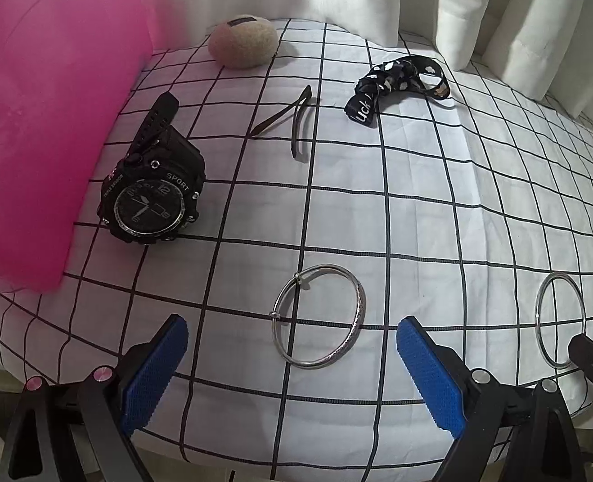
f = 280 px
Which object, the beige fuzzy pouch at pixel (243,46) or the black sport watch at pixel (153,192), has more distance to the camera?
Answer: beige fuzzy pouch
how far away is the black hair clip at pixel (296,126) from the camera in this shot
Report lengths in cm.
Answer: 18
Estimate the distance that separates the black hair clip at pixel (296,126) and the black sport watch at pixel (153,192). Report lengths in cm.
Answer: 11
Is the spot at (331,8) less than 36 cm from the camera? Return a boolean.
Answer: True
